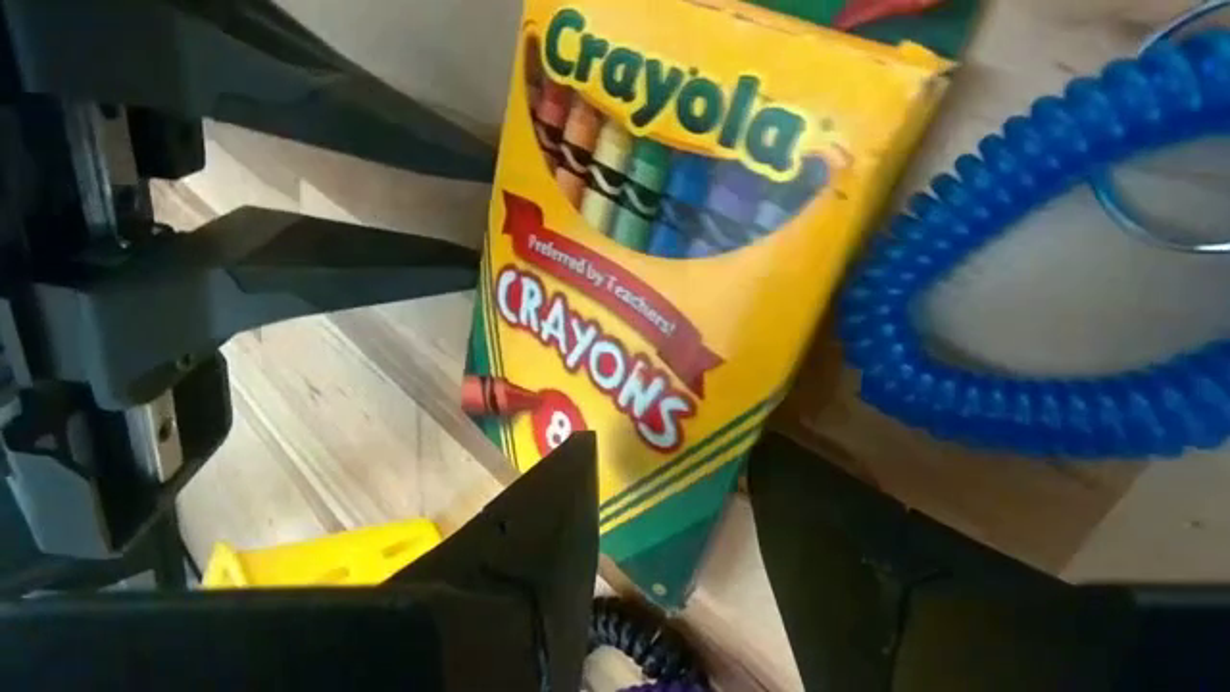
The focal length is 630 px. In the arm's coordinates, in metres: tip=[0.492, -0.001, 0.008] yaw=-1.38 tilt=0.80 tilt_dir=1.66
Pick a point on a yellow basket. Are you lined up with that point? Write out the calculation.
Yellow basket: at (352, 558)
Where the gripper would land if lowered straight down: (687, 452)
Offset right in the image ≈ -0.093 m
Offset up in the image ≈ -0.055 m
Image right, in the arm's axes = (cos(yaw), sin(yaw)) = (cos(-1.38), sin(-1.38)) = (0.190, -0.982)
Image up, in the arm's axes = (-sin(yaw), cos(yaw)) = (0.982, 0.190)
Move = offset right × image right + offset up × image up = -0.093 × (0.190, -0.982) + (-0.055) × (0.982, 0.190) = (-0.072, 0.081) m
New position = tip + move = (0.492, -0.001) + (-0.072, 0.081) = (0.420, 0.080) m
Distance to move = √((-0.072)² + 0.081²) = 0.108 m
Lined up (within 0.02 m)? 0.108 ≥ 0.02, so no
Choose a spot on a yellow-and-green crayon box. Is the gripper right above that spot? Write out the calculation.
Yellow-and-green crayon box: at (715, 123)
Where the gripper would land if lowered straight down: (687, 452)
Offset right in the image ≈ 0.007 m
Offset up in the image ≈ 0.054 m
Image right, in the arm's axes = (cos(yaw), sin(yaw)) = (cos(-1.38), sin(-1.38)) = (0.190, -0.982)
Image up, in the arm's axes = (-sin(yaw), cos(yaw)) = (0.982, 0.190)
Move = offset right × image right + offset up × image up = 0.007 × (0.190, -0.982) + 0.054 × (0.982, 0.190) = (0.054, 0.003) m
New position = tip + move = (0.492, -0.001) + (0.054, 0.003) = (0.546, 0.002) m
Distance to move = √(0.054² + 0.003²) = 0.054 m
Lined up (within 0.02 m)? 0.054 ≥ 0.02, so no
